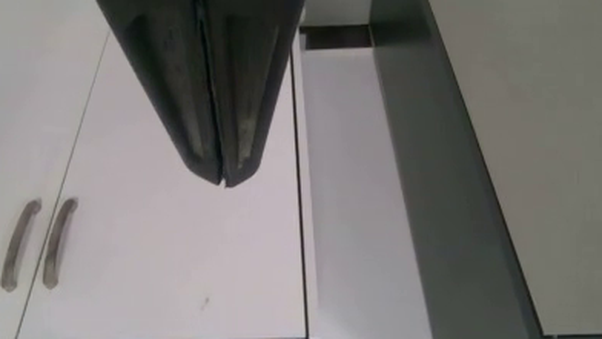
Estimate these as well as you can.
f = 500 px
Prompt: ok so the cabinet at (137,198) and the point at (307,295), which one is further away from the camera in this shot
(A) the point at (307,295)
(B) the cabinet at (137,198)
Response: (B)

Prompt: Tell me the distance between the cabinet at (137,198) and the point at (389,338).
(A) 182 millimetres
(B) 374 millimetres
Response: (B)

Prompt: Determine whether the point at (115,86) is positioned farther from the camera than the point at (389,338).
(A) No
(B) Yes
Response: (A)

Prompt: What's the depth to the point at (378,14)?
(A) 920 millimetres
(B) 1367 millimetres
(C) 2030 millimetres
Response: (A)

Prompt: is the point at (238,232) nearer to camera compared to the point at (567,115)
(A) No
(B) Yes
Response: (B)

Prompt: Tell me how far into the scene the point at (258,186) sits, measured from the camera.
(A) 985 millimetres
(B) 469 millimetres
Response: (B)

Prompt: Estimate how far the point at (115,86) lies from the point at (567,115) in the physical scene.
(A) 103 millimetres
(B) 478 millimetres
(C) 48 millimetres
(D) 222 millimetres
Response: (B)

